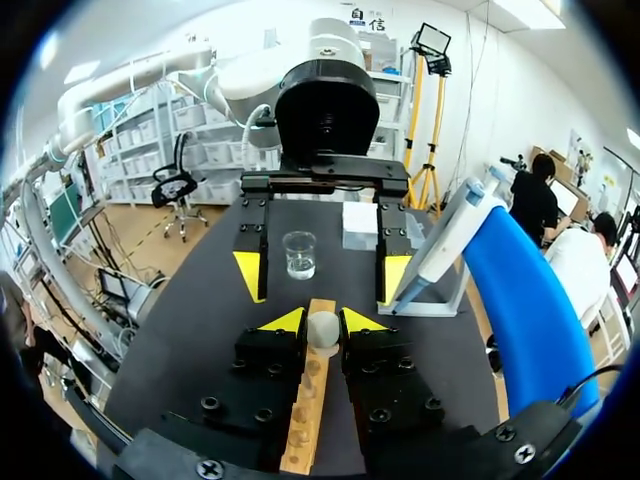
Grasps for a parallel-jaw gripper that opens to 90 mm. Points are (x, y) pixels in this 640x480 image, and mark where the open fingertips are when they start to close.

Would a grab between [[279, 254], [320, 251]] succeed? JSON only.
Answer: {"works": true}

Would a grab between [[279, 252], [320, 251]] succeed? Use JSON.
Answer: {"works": true}

